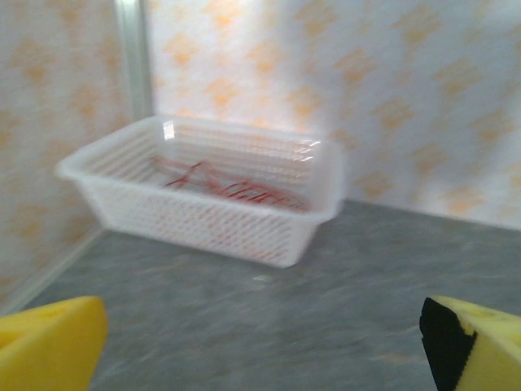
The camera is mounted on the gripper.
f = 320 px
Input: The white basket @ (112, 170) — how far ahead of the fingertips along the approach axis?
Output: 371 mm
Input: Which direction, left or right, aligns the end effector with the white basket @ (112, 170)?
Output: left
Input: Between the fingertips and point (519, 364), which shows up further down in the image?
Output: point (519, 364)
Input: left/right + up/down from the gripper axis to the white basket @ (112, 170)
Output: left 221 mm / down 100 mm
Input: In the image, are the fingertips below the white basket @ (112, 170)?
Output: yes
